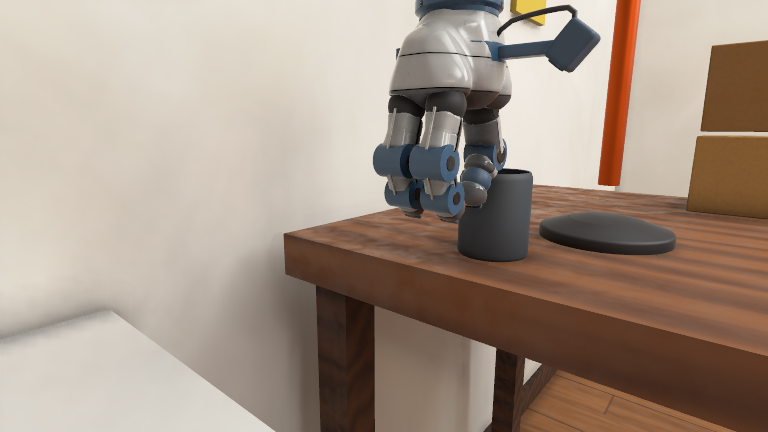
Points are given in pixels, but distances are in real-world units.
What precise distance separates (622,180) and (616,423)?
3.769 ft

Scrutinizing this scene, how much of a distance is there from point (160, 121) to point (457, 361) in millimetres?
821

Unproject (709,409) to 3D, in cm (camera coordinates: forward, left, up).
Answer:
(25.1, -19.2, -11.4)

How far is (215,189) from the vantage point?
1.564ft

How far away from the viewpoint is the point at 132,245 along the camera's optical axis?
0.42 metres

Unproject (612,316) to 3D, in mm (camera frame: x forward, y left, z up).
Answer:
(278, -150, -66)

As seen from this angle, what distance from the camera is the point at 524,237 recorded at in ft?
1.29

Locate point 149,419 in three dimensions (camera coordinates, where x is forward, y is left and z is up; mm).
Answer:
(254, 140, -121)

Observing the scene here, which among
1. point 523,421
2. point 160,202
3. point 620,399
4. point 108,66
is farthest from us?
point 620,399

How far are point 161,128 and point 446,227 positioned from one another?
0.33m

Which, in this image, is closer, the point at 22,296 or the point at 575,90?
the point at 22,296

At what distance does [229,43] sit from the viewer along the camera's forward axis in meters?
0.47

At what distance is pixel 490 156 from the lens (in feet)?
1.10

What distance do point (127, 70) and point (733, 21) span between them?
216.9cm

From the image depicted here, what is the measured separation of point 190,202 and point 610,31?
173.7 cm

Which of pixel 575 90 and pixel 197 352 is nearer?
pixel 197 352

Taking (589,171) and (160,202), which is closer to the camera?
(160,202)

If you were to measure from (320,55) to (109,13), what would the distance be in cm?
24.9

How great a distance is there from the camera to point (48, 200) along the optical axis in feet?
1.19

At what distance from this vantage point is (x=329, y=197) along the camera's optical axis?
61.3 centimetres

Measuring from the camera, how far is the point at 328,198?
2.006ft

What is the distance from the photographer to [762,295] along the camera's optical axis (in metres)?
0.31

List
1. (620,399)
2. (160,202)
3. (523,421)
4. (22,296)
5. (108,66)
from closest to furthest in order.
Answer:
(22,296), (108,66), (160,202), (523,421), (620,399)
